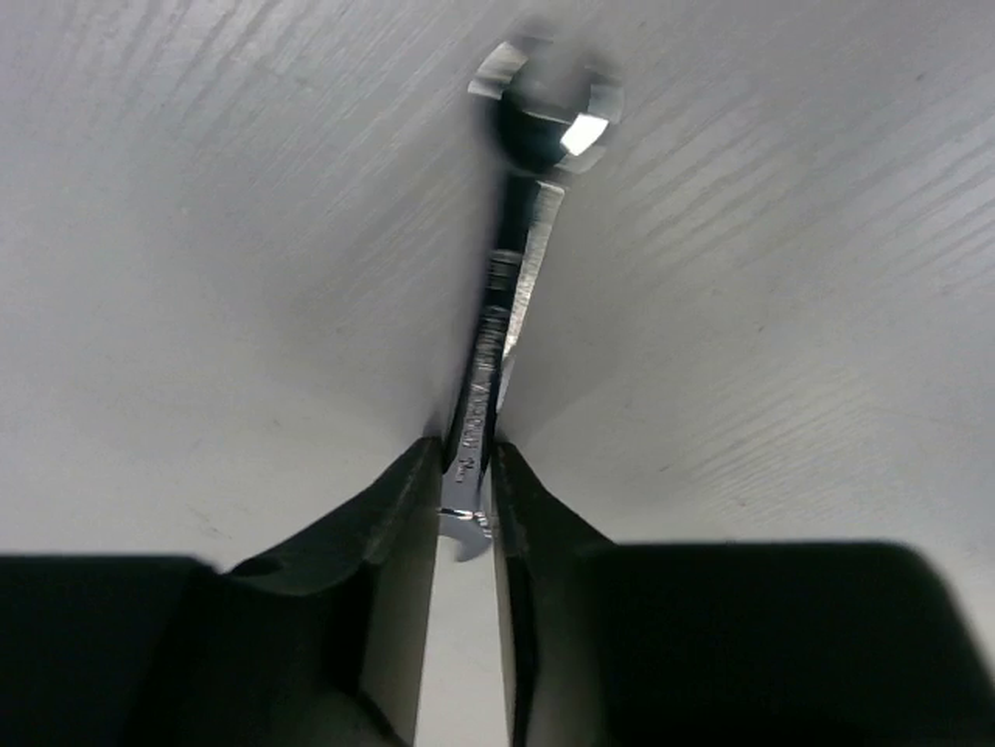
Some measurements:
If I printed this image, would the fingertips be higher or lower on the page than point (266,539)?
higher

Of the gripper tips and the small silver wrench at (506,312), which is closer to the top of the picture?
the small silver wrench at (506,312)

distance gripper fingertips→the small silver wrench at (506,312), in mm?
44 mm

